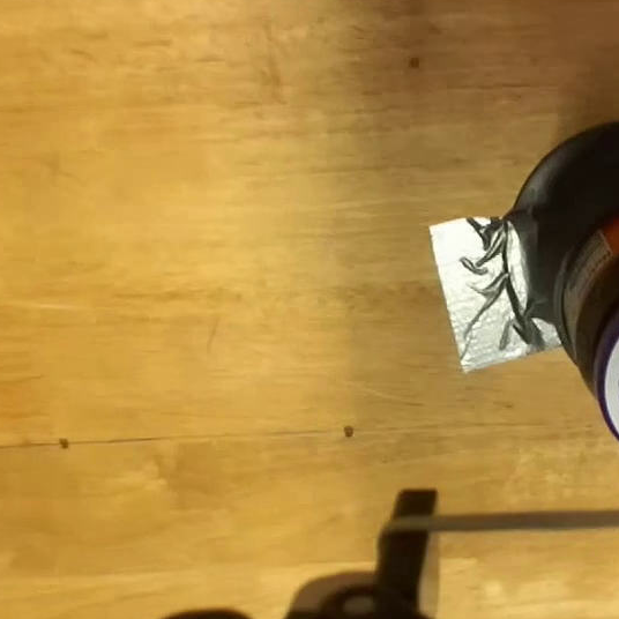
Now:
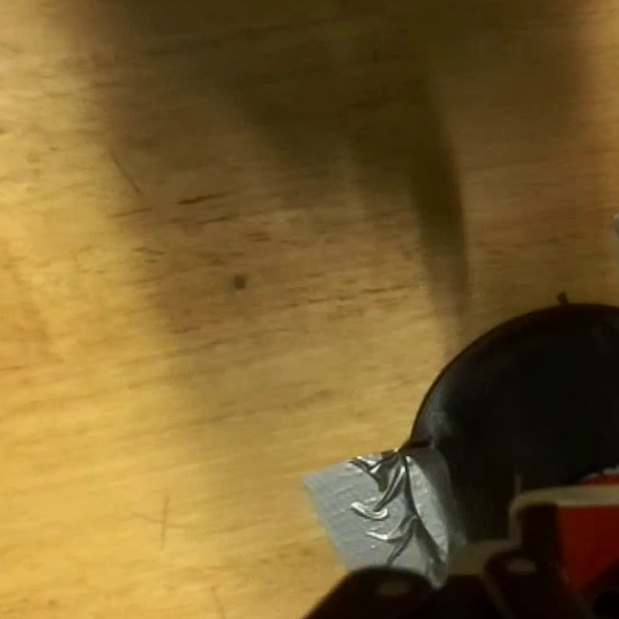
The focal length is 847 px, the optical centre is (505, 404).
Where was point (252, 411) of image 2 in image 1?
[404, 166]
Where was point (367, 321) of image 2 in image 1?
[497, 108]
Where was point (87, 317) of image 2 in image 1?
[308, 72]
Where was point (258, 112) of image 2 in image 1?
out of view
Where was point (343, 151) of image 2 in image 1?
out of view
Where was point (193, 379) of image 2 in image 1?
[369, 133]
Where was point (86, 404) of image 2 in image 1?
[294, 140]
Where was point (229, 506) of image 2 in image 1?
[375, 241]
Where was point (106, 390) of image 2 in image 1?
[310, 131]
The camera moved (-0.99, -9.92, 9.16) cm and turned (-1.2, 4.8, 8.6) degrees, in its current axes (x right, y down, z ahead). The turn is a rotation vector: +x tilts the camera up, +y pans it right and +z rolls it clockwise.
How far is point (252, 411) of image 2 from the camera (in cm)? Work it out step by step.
Same point in image 1: (404, 166)
Lens distortion: small
With the camera's turn undone = (404, 166) rotated by (1.2, -4.8, -8.6) degrees = (294, 167)
Parallax in y = 167 - 411 = -244 px
Pixels from centre = 167 - 404 = -237 px
Depth = (focal length · move down - pixels from centre · move ahead) / parallax = (847 · (-9.92) - (-237) · 9.16) / (-244) = (-8402.24 - (-2170.92)) / (-244) = -6231.32 / (-244) = 25.5 cm
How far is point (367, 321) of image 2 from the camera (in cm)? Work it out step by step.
Same point in image 1: (497, 108)
Lens distortion: small
With the camera's turn undone = (497, 108) rotated by (1.2, -4.8, -8.6) degrees = (379, 96)
Parallax in y = 96 - 321 = -225 px
Pixels from centre = 96 - 404 = -308 px
Depth = (focal length · move down - pixels from centre · move ahead) / parallax = (847 · (-9.92) - (-308) · 9.16) / (-225) = (-8402.24 - (-2821.28)) / (-225) = -5580.96 / (-225) = 24.8 cm
